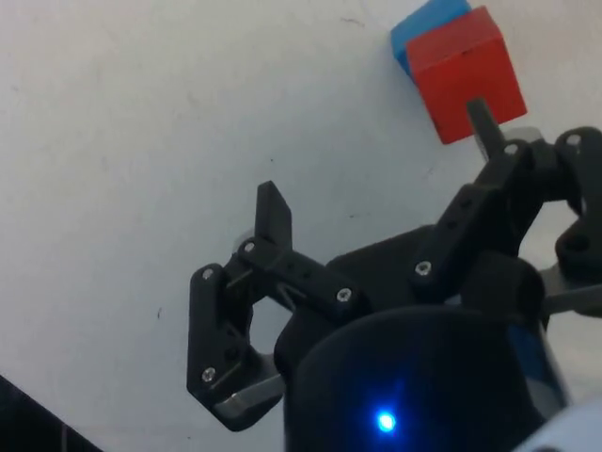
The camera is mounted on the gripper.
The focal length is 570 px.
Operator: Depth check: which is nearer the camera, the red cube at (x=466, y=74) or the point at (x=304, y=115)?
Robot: The red cube at (x=466, y=74).
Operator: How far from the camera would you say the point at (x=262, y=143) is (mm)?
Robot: 450 mm.
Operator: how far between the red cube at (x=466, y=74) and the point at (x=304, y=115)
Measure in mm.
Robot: 155 mm.
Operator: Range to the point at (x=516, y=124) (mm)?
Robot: 428 mm.
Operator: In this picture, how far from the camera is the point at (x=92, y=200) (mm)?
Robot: 494 mm.
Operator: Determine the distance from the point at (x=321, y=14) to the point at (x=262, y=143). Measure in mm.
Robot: 108 mm.
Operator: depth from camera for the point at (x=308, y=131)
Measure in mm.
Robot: 442 mm.
